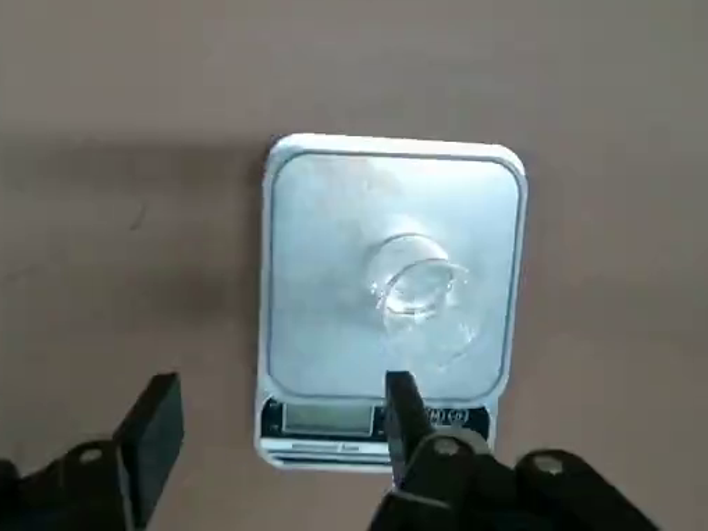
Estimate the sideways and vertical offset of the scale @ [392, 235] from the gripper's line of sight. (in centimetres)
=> 5 cm to the right; 2 cm up.
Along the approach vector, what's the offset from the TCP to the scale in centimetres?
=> 14 cm.
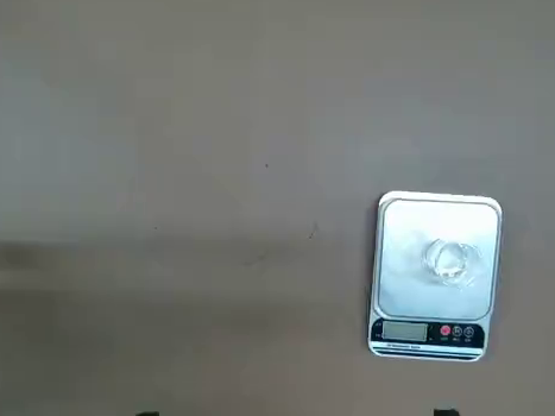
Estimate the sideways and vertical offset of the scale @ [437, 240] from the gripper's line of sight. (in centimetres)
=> 14 cm to the right; 2 cm up.
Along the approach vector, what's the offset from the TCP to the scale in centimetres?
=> 39 cm.
